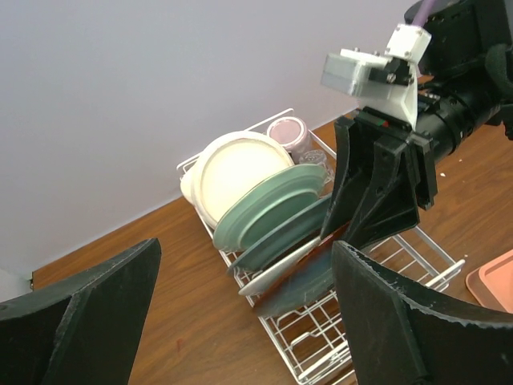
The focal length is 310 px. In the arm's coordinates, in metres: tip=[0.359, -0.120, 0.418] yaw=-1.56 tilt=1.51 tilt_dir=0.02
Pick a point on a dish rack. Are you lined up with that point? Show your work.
Dish rack: at (307, 336)
Spot straight below the gripper: (300, 378)
Error right in the image: about 0.016 m
Error up in the image: about 0.057 m
Image right, in the arm's axes = (cos(yaw), sin(yaw)) = (cos(-1.56), sin(-1.56)) = (0.011, -1.000)
Image up, in the arm's axes = (-sin(yaw), cos(yaw)) = (1.000, 0.011)
Move = error right * image right + error up * image up = 0.016 * (0.011, -1.000) + 0.057 * (1.000, 0.011) = (0.057, -0.015) m
Goal = tip + move = (0.359, -0.120) + (0.057, -0.015) = (0.416, -0.135) m
Length of the move = sqrt(0.057^2 + (-0.015)^2) = 0.059 m
Lined up (within 0.02 m)? 0.059 >= 0.02, so no
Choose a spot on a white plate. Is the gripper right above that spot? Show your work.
White plate: at (239, 160)
Spot straight below the gripper: (300, 378)
Error right in the image: about -0.066 m
Error up in the image: about 0.300 m
Image right, in the arm's axes = (cos(yaw), sin(yaw)) = (cos(-1.56), sin(-1.56)) = (0.011, -1.000)
Image up, in the arm's axes = (-sin(yaw), cos(yaw)) = (1.000, 0.011)
Move = error right * image right + error up * image up = -0.066 * (0.011, -1.000) + 0.300 * (1.000, 0.011) = (0.299, 0.069) m
Goal = tip + move = (0.359, -0.120) + (0.299, 0.069) = (0.658, -0.051) m
Length of the move = sqrt(0.299^2 + 0.069^2) = 0.307 m
Lined up (within 0.02 m)? 0.307 >= 0.02, so no
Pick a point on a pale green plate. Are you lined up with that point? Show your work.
Pale green plate: at (292, 188)
Spot straight below the gripper: (300, 378)
Error right in the image: about 0.020 m, ignoring height (the point only appears left of the landing spot because of the viewpoint)
Error up in the image: about 0.184 m
Image right, in the arm's axes = (cos(yaw), sin(yaw)) = (cos(-1.56), sin(-1.56)) = (0.011, -1.000)
Image up, in the arm's axes = (-sin(yaw), cos(yaw)) = (1.000, 0.011)
Move = error right * image right + error up * image up = 0.020 * (0.011, -1.000) + 0.184 * (1.000, 0.011) = (0.184, -0.018) m
Goal = tip + move = (0.359, -0.120) + (0.184, -0.018) = (0.543, -0.138) m
Length of the move = sqrt(0.184^2 + (-0.018)^2) = 0.185 m
Lined up (within 0.02 m)? 0.185 >= 0.02, so no
